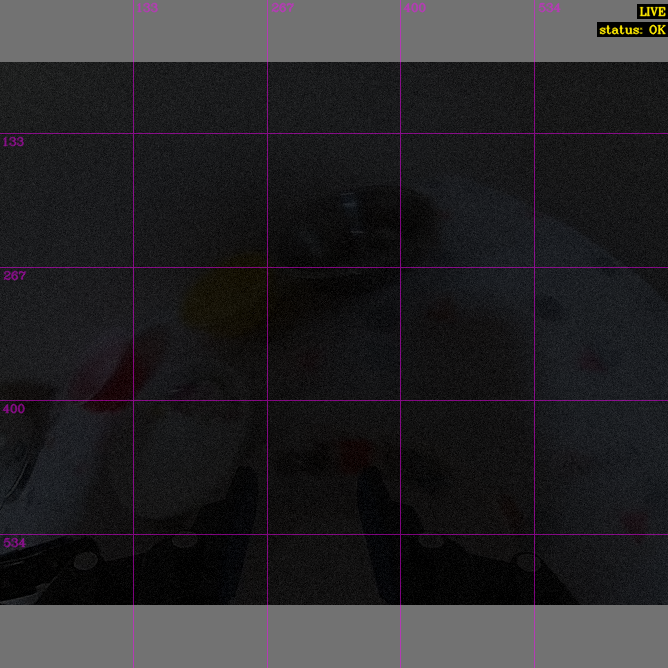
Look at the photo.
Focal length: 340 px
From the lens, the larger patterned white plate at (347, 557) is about 16.3 centimetres away.
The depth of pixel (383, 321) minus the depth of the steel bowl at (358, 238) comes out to -8.4 centimetres.
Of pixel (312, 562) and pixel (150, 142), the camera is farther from pixel (150, 142).
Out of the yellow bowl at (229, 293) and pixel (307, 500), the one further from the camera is the yellow bowl at (229, 293).
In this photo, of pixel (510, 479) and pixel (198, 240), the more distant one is pixel (198, 240).
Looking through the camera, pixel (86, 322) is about 41.2 centimetres away.
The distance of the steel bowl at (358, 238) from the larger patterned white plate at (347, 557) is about 31.5 centimetres.
